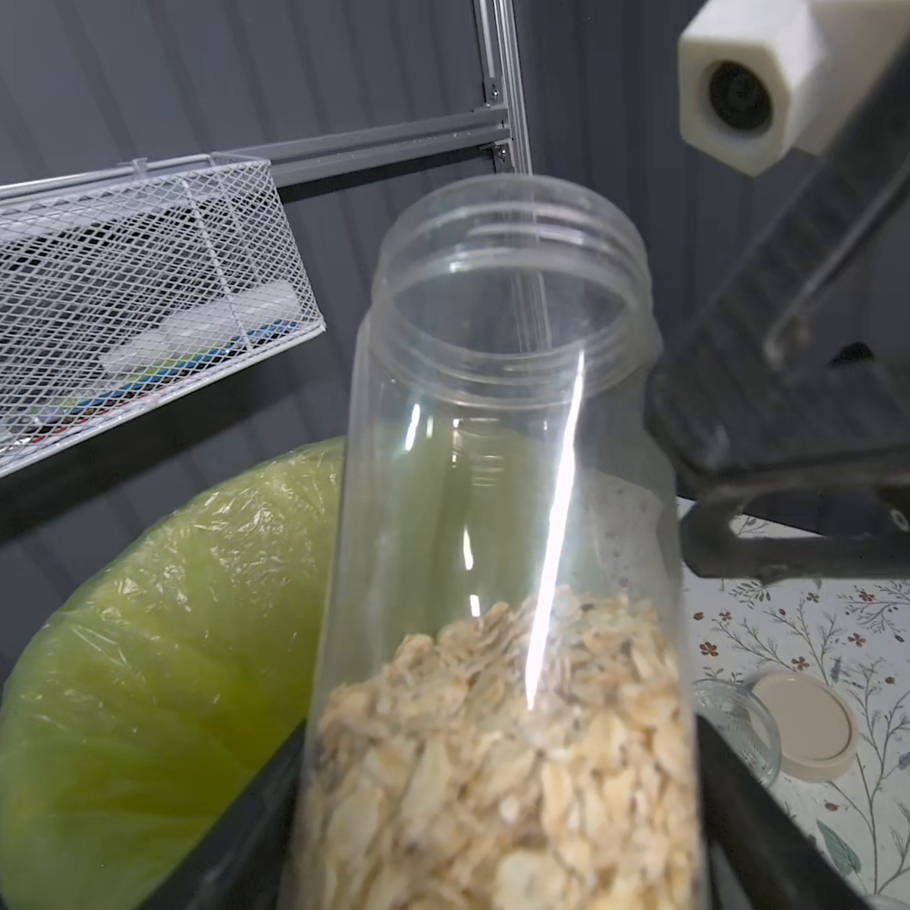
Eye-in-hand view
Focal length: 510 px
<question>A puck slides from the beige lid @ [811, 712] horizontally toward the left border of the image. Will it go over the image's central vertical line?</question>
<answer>Yes.</answer>
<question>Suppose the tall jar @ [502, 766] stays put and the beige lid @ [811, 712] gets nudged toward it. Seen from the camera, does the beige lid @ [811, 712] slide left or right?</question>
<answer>Left.</answer>
